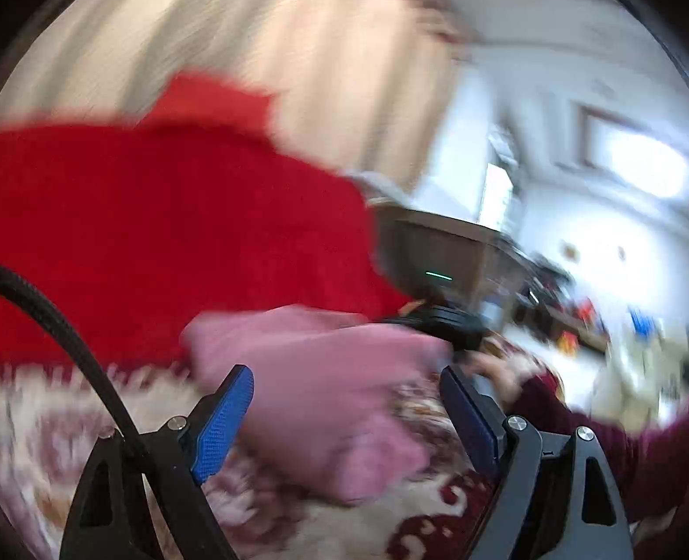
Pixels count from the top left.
Is the surface at (x=336, y=283) or is the surface at (x=559, y=299) the farther one from the camera? Answer in JSON. -> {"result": "surface at (x=559, y=299)"}
Please compare the surface at (x=355, y=120) and the surface at (x=271, y=194) and say which is nearer to the camera. Answer in JSON. -> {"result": "surface at (x=271, y=194)"}
Guess how far the surface at (x=544, y=234) is from the lens. (Unit: centimeters) A rough figure will do. Answer in JSON. -> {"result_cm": 338}
Which object lies further away from the lens, the surface at (x=410, y=215) or the surface at (x=530, y=135)? Answer in JSON. -> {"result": "surface at (x=530, y=135)"}
need distance the surface at (x=336, y=283) to the surface at (x=355, y=120)
(Unit: centimeters) A rough figure will do. Answer in JSON. -> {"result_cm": 81}
how far away is the surface at (x=410, y=215) from the surface at (x=271, y=194)
(Unit: centimeters) A rough figure will do. Answer in JSON. -> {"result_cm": 72}
How long would a straight line from the surface at (x=530, y=135) to the surface at (x=544, y=234) be, in centimeters? A rough figure will do. Answer in JSON. -> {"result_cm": 168}
